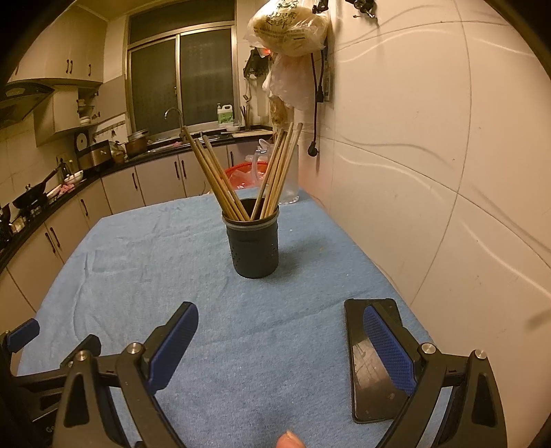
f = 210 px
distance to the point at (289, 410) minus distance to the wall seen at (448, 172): -81 mm
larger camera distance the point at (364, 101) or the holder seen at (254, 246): the point at (364, 101)
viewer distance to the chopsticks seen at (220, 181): 280 mm
